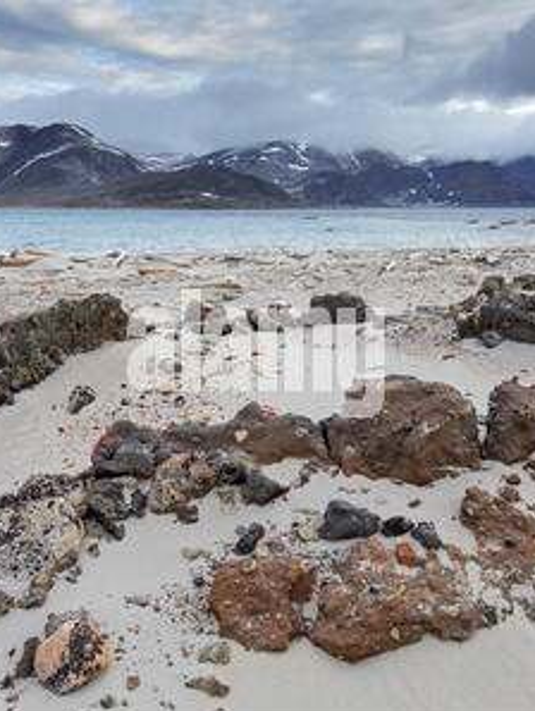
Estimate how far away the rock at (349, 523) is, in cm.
288.5
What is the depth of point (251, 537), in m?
2.90
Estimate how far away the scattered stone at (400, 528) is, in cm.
288.1
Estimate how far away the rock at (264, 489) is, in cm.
319.1
